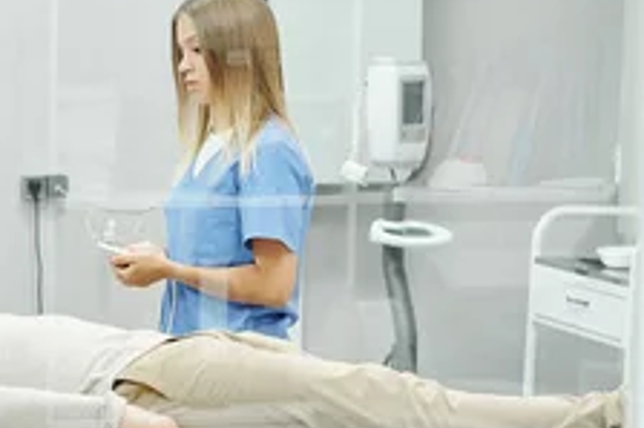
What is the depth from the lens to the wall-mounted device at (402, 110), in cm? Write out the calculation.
Edges: (399, 61), (399, 175)
Actual size across the view ≈ 27.1 cm
Size in pixels = 175 - 61 = 114 px
Focal length ≈ 1800 px
Depth = focal length · actual size / size in pixels = 1800 · 27.1 / 114 = 427.9 cm
